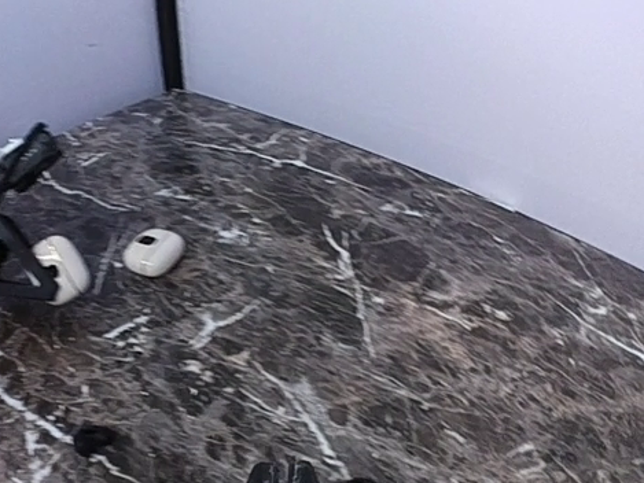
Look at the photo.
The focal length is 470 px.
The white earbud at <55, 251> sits 31.6 cm from the gripper's fingertips.
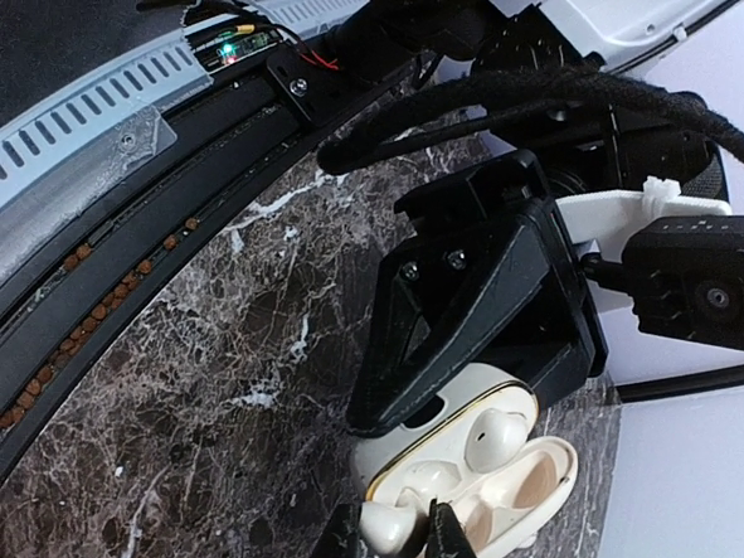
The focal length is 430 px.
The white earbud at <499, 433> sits 3.3 cm from the gripper's fingertips.
